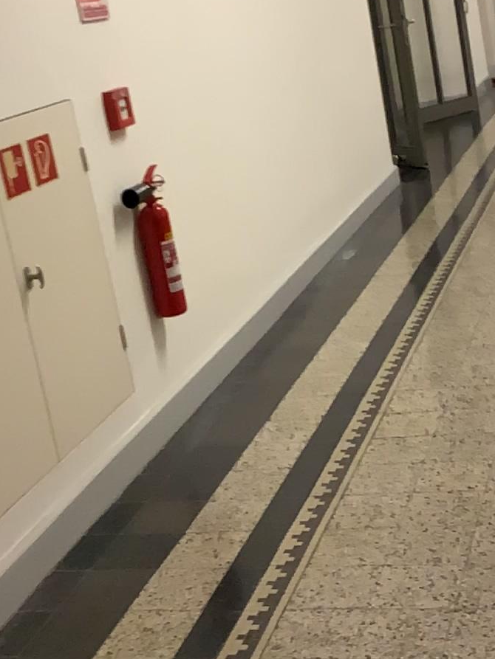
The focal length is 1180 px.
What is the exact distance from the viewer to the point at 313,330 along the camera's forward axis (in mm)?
5004

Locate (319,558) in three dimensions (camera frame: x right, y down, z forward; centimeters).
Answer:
(18, 58, 307)

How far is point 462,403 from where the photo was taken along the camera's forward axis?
3.88 m

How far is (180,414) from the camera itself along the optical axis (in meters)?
4.25

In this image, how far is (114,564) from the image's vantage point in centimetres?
325

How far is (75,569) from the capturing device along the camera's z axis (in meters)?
3.25

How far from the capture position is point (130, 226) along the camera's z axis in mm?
4027

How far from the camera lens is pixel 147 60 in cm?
432

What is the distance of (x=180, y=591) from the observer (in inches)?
120

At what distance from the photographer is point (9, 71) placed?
132 inches
